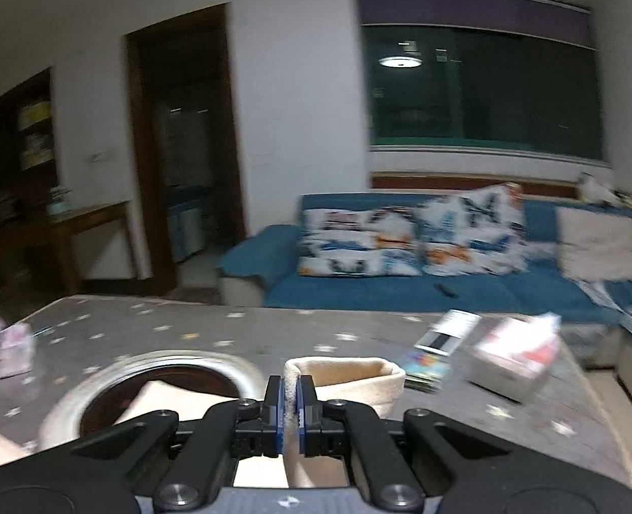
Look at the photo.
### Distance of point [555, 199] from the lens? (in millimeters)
2021

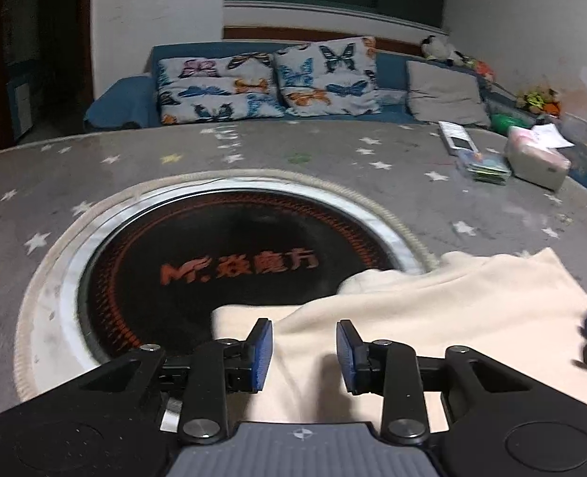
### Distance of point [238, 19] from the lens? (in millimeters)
2067

